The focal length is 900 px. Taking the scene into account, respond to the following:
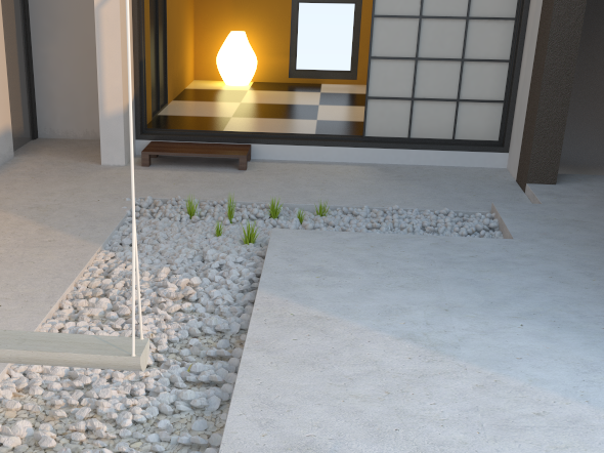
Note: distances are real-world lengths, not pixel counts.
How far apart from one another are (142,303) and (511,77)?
3478 millimetres

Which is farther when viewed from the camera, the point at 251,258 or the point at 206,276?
the point at 251,258

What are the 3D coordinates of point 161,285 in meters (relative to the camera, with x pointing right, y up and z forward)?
(-0.62, -0.26, 3.98)

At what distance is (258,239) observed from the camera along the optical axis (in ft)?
15.4

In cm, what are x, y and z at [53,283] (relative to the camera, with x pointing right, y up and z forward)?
(-109, -24, 391)

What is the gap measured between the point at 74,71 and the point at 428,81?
8.38ft

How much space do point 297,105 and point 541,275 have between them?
408 centimetres

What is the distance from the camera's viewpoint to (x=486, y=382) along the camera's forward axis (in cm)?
302

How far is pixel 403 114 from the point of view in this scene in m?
6.42

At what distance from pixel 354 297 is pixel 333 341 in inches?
18.5

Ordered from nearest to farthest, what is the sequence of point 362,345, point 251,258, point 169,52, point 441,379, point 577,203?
point 441,379, point 362,345, point 251,258, point 577,203, point 169,52

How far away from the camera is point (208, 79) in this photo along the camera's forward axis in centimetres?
909

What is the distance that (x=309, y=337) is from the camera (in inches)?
131

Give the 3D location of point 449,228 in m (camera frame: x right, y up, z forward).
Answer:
(0.78, -0.02, 4.96)

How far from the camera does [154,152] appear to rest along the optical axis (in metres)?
6.07

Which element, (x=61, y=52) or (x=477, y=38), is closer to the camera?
(x=477, y=38)

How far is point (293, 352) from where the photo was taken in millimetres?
3186

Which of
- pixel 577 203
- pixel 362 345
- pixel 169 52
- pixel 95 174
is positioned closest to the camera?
pixel 362 345

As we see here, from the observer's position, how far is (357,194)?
559 cm

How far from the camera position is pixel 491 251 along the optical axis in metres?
4.40

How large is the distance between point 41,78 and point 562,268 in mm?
4233

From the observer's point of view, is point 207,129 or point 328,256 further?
point 207,129

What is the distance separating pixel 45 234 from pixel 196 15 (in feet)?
15.7
